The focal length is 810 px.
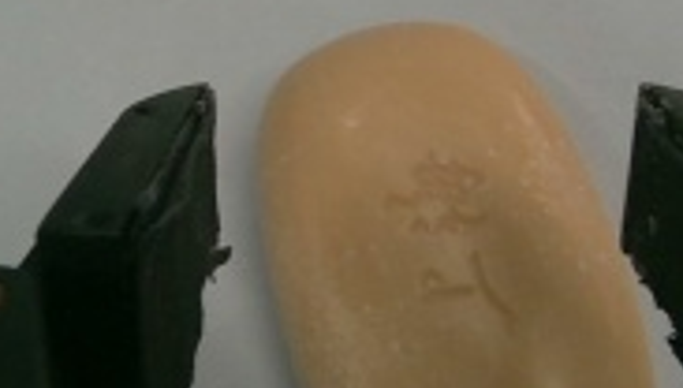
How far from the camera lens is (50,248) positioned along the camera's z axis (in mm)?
70

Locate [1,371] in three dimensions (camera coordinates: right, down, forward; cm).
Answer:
(-2.5, 1.3, 6.1)

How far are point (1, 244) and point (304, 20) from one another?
2.98 inches

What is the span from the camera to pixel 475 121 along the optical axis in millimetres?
152

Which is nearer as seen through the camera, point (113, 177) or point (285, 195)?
point (113, 177)

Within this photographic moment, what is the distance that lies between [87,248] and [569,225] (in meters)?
0.098

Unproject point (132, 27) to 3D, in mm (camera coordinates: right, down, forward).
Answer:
(-45, -36, 173)

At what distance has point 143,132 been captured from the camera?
0.288 feet

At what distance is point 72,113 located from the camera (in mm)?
168

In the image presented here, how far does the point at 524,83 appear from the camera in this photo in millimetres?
162

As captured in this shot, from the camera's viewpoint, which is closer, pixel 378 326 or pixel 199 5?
pixel 378 326

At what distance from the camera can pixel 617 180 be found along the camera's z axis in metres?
0.162

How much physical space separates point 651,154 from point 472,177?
55 mm

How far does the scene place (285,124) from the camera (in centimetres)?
15.7

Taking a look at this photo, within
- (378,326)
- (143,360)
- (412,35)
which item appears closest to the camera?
(143,360)

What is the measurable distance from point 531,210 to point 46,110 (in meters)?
0.100

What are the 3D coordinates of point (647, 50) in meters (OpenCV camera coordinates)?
(0.065, -0.031, 0.169)

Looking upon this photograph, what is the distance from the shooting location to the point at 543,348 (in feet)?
0.457

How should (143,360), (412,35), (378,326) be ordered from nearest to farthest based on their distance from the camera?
1. (143,360)
2. (378,326)
3. (412,35)

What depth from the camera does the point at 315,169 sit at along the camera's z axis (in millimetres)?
151

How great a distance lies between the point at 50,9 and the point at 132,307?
4.86 inches

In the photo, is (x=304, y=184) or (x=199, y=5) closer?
(x=304, y=184)
